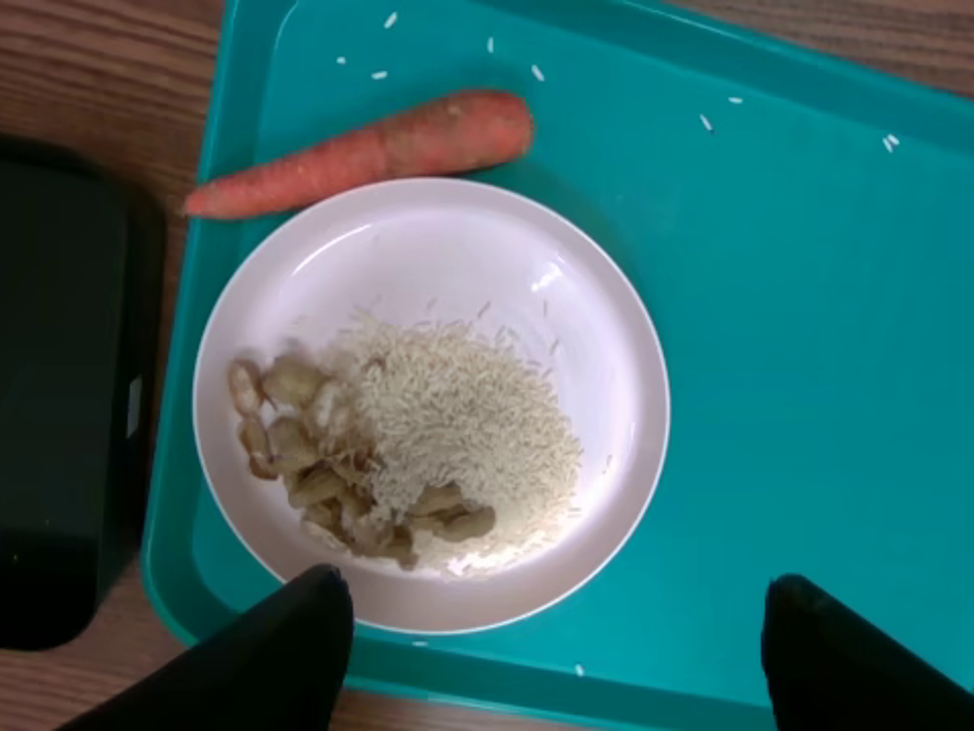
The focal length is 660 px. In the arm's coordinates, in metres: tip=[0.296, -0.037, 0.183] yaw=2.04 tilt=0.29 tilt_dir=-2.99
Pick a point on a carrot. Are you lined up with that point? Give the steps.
Carrot: at (465, 133)
Where the gripper would land: (516, 372)
Offset right in the picture: about -0.018 m
Offset up in the picture: about 0.090 m
Picture right, in the arm's axes = (cos(yaw), sin(yaw)) = (cos(2.04), sin(2.04)) = (-0.452, 0.892)
Picture up, in the arm's axes = (-sin(yaw), cos(yaw)) = (-0.892, -0.452)
Move = offset right * picture right + offset up * picture up = -0.018 * (-0.452, 0.892) + 0.090 * (-0.892, -0.452) = (-0.072, -0.057) m
New position = tip + move = (0.296, -0.037) + (-0.072, -0.057) = (0.224, -0.094) m
Length of the move = sqrt((-0.072)^2 + (-0.057)^2) = 0.092 m
Lined up (within 0.02 m)? 0.092 >= 0.02, so no
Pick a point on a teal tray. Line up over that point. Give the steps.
Teal tray: at (897, 293)
Where the gripper would land: (516, 372)
Offset right in the picture: about 0.167 m
Offset up in the picture: about 0.032 m
Picture right, in the arm's axes = (cos(yaw), sin(yaw)) = (cos(2.04), sin(2.04)) = (-0.452, 0.892)
Picture up, in the arm's axes = (-sin(yaw), cos(yaw)) = (-0.892, -0.452)
Move = offset right * picture right + offset up * picture up = 0.167 * (-0.452, 0.892) + 0.032 * (-0.892, -0.452) = (-0.104, 0.135) m
New position = tip + move = (0.296, -0.037) + (-0.104, 0.135) = (0.192, 0.098) m
Length of the move = sqrt((-0.104)^2 + 0.135^2) = 0.170 m
Lined up before moving (within 0.02 m)? 0.170 >= 0.02, so no
